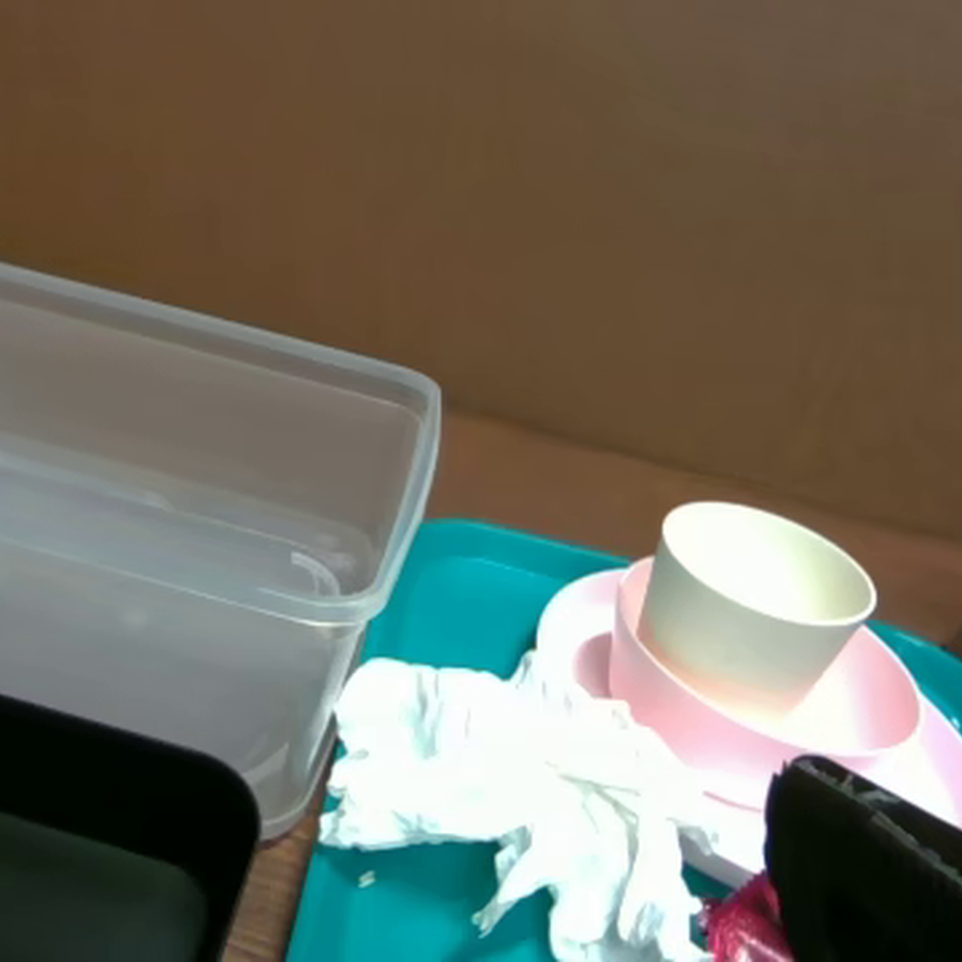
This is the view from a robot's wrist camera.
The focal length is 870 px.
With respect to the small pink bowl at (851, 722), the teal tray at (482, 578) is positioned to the left in the frame.
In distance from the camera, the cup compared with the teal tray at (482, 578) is closer.
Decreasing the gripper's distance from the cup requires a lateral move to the right.
